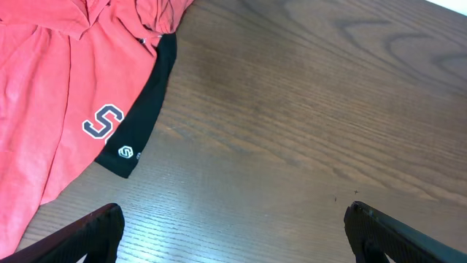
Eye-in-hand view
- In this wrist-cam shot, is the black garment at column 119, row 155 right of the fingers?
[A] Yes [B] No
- [B]
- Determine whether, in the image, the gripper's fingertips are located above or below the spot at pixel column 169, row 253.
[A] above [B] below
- [A]
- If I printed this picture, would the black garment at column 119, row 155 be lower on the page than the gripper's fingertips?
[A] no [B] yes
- [A]
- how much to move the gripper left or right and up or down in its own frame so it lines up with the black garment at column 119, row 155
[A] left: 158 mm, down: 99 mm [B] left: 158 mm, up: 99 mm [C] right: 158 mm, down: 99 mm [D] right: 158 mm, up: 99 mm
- [A]
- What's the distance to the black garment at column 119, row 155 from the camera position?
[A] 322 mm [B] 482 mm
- [A]
